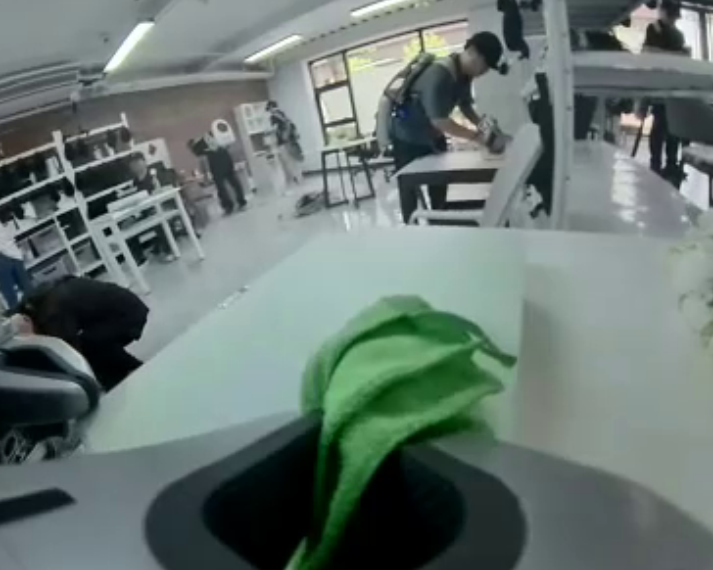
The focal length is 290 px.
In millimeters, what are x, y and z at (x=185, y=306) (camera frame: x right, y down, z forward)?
(-1332, 180, 2106)

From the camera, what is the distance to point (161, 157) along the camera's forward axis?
3719mm

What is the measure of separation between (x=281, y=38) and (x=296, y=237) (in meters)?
3.468

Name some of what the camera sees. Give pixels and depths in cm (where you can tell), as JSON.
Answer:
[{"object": "person", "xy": [435, 112]}, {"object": "green cloth", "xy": [394, 380], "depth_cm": 9.9}]

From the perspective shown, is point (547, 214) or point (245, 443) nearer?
point (245, 443)

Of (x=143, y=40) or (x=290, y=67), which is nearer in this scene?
(x=143, y=40)

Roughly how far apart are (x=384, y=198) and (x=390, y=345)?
3.518m

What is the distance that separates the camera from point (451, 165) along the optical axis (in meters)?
1.413

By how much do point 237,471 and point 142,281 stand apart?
3053mm

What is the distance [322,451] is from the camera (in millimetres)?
88

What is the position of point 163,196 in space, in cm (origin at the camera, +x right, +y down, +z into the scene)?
(-182.1, -81.4, 240.7)

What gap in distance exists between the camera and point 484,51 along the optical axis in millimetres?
1332

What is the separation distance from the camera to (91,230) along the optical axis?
2970mm

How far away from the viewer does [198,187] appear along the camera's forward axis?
13.731 feet

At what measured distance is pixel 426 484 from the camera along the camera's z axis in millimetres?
70

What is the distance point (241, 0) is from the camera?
252.8 centimetres

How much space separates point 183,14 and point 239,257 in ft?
10.113
